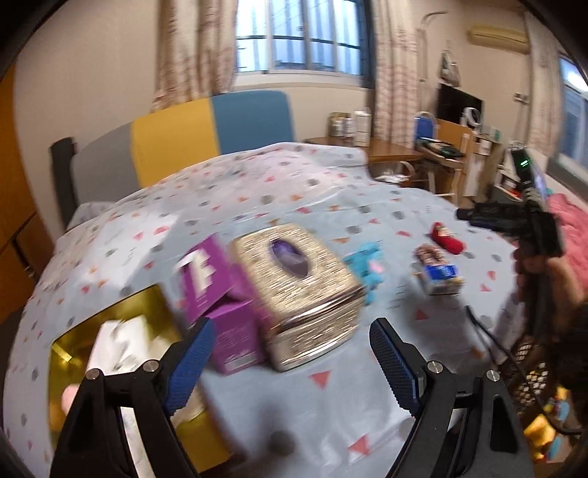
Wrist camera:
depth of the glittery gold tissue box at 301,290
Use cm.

23.1

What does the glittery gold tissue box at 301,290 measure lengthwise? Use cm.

18.9

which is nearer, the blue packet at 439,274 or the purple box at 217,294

purple box

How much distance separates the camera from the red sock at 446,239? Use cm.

42.9

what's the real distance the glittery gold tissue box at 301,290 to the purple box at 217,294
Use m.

0.087

